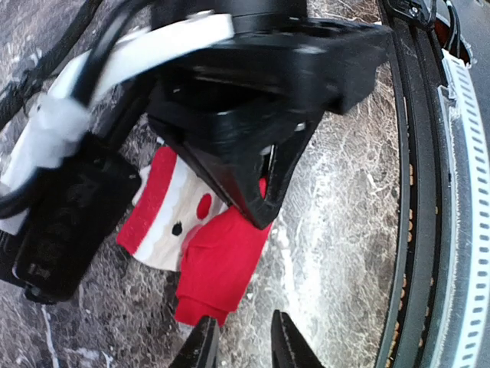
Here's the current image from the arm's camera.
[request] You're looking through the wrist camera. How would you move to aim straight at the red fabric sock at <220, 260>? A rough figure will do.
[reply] 12 millimeters left; 3 millimeters up
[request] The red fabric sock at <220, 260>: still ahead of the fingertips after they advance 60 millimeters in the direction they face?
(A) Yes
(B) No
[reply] B
